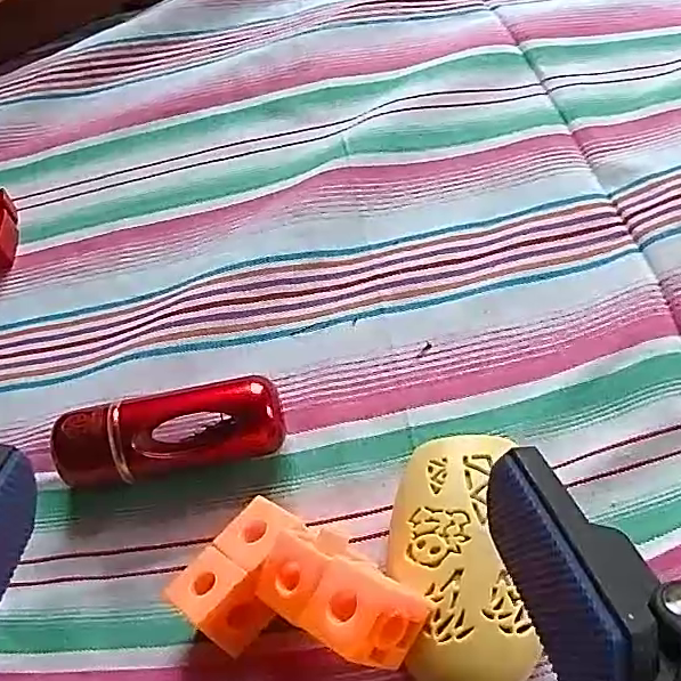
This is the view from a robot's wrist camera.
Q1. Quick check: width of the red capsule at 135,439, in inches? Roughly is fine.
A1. 1 inch

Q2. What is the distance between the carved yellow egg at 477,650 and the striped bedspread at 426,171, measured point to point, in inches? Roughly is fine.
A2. 8 inches

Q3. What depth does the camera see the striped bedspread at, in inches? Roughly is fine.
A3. 11 inches

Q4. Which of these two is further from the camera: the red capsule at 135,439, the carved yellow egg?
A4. the red capsule

